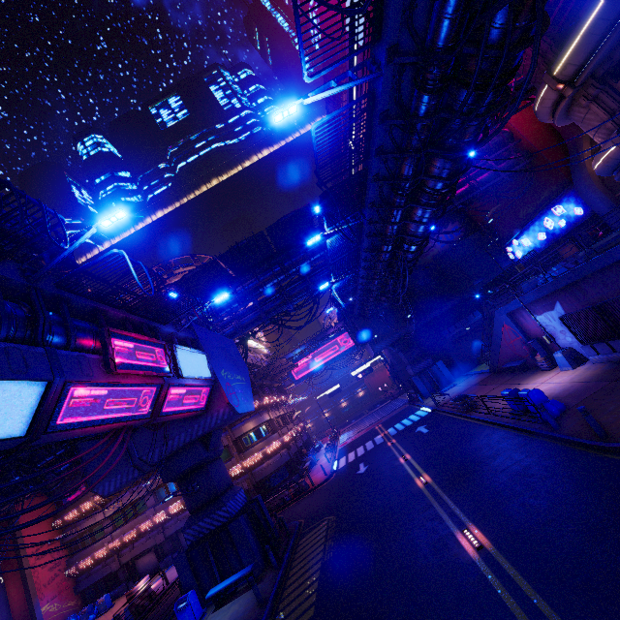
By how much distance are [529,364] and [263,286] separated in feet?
71.4

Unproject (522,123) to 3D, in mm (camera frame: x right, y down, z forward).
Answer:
(19646, -17229, 28641)

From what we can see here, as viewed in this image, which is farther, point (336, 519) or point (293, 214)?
point (293, 214)

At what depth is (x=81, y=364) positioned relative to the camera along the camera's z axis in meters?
9.09

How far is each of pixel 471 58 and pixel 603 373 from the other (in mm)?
14758

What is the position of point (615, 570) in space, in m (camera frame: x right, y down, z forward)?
(6.02, 5.12, 6.11)

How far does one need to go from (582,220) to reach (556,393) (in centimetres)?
2009

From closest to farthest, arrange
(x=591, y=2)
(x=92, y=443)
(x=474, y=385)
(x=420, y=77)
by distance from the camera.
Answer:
(x=420, y=77)
(x=591, y=2)
(x=92, y=443)
(x=474, y=385)

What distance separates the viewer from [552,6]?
607 inches

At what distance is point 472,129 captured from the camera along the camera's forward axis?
10305 mm

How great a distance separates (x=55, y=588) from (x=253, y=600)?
29808mm

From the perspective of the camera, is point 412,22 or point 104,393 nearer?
point 412,22

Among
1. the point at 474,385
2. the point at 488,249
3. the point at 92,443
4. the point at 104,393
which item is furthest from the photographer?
the point at 488,249

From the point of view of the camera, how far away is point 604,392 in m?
12.6

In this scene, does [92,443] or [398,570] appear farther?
[92,443]

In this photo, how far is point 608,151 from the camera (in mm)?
15547

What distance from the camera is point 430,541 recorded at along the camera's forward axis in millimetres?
10398

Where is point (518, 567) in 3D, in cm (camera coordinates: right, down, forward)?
(502, 618, 745)

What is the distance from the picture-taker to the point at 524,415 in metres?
14.2

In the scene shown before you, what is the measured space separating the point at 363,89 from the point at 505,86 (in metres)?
43.2

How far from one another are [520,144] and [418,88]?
89.6 ft

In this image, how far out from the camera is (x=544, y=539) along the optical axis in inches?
306

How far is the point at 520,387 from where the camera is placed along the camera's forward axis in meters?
19.4
